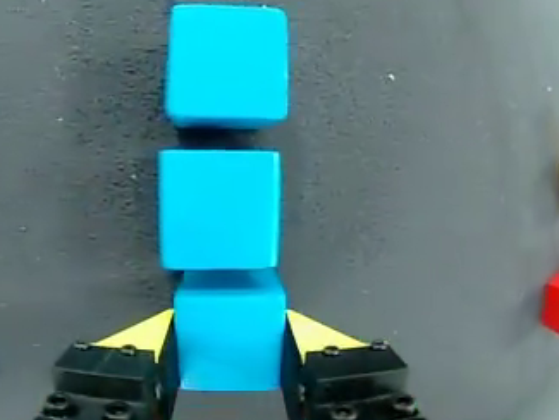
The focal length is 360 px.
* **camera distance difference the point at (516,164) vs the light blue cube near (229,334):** 4.7 cm.
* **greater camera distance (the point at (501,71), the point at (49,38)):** The point at (501,71).
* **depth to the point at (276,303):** 9.9 cm.
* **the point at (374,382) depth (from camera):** 7.6 cm.
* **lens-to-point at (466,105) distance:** 13.4 cm.
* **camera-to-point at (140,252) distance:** 11.4 cm.
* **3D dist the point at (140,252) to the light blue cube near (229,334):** 4.2 cm.
